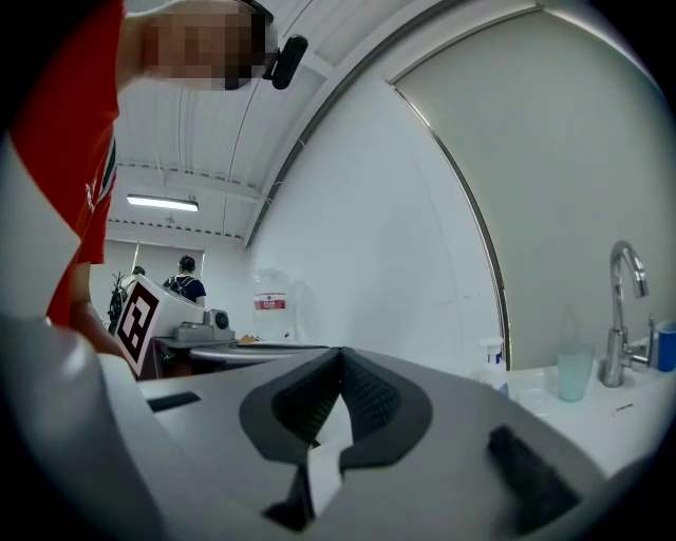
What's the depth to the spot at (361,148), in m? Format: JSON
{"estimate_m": 0.73}
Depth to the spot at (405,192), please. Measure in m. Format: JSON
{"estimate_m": 0.51}
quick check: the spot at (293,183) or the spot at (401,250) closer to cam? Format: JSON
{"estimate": "spot at (401,250)"}
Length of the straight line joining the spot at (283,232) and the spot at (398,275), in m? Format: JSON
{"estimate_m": 1.39}
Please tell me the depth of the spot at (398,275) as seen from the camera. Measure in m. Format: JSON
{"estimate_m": 0.51}
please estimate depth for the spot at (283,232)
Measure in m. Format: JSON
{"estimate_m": 1.58}
